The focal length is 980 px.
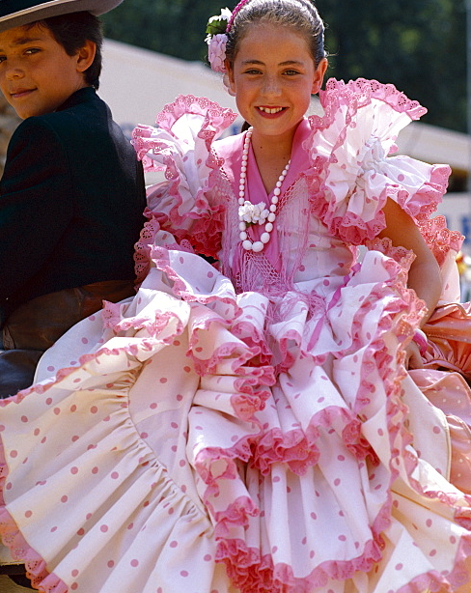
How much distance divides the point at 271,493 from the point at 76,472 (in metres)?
0.47

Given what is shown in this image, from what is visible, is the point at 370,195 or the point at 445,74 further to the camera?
the point at 445,74

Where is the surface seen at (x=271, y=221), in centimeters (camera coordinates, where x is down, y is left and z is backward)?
(-21, -10, -272)

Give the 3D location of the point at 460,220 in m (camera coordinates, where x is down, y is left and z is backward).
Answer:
(-1.34, -4.00, -17.31)

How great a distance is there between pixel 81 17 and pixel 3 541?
4.93 feet

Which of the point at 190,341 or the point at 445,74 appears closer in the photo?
the point at 190,341

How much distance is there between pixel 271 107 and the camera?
2.71 m

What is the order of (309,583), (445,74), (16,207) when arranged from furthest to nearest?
(445,74), (16,207), (309,583)

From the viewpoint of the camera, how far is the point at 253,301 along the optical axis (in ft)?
8.10

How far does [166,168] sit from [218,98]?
11806mm

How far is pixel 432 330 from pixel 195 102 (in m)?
1.00

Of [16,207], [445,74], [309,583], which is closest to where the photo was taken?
[309,583]

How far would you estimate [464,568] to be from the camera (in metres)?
2.18

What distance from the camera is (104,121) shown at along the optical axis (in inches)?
108

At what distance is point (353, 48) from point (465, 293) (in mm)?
24232

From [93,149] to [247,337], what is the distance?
27.7 inches

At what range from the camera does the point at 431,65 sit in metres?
31.6

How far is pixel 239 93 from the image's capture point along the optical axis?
8.97ft

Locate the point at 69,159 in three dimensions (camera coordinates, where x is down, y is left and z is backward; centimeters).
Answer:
(-36, 44, -261)

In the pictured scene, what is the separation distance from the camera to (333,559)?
2.17m

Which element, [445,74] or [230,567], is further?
[445,74]

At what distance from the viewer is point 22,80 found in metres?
2.81

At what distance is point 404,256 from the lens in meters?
2.61
